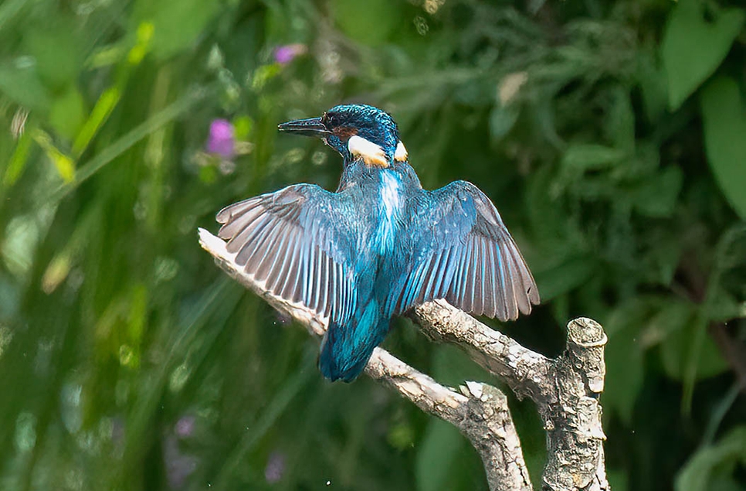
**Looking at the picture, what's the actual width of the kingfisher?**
15.0 cm wide.

